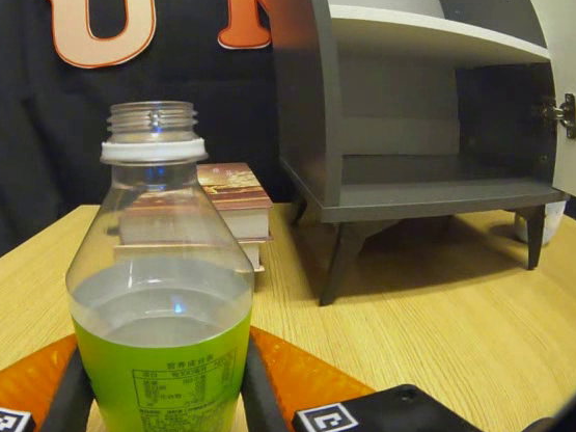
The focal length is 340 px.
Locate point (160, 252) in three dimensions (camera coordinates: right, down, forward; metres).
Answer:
(-0.036, 0.013, 0.091)

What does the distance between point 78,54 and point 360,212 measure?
28.46 inches

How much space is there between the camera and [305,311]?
0.365m

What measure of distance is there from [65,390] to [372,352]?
0.282 meters

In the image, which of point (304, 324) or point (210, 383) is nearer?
point (210, 383)

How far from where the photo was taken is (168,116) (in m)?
0.091

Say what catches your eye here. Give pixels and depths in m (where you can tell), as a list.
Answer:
- pale wood-grain bench [436,333]
- grey laminate cabinet [394,106]: 0.527 m
- clear plastic bottle [162,291]

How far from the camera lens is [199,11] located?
1.864 ft

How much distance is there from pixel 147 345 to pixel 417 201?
29.4 cm

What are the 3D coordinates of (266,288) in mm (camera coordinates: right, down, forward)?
(-23, 102, 411)

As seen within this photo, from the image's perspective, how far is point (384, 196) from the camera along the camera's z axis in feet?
1.111

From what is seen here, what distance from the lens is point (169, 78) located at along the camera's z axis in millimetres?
620

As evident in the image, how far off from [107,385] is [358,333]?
0.282 metres

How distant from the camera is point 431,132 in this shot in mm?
555

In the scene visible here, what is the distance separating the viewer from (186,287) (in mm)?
92

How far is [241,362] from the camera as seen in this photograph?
0.113m

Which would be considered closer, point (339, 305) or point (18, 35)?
point (339, 305)

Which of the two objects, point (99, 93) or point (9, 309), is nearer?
point (9, 309)
